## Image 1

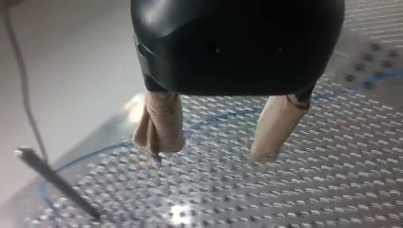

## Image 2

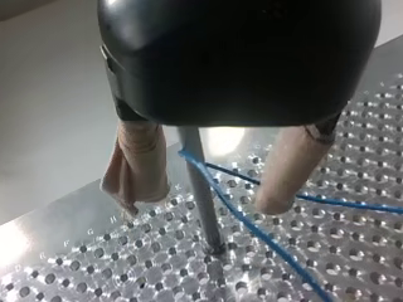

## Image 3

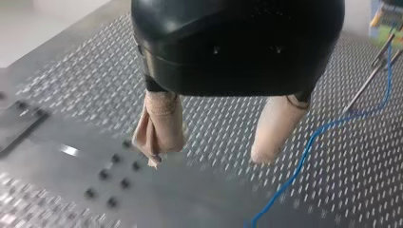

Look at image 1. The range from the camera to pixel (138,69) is 20.5 inches.
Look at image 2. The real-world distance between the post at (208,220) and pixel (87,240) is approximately 4.3 inches.
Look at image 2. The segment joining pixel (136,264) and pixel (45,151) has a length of 47.6 inches.
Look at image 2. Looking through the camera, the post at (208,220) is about 10.1 inches away.
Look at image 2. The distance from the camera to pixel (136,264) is 11.2 inches.
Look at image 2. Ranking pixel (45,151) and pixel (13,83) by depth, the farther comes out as pixel (13,83).
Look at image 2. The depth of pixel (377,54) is 16.0 inches.
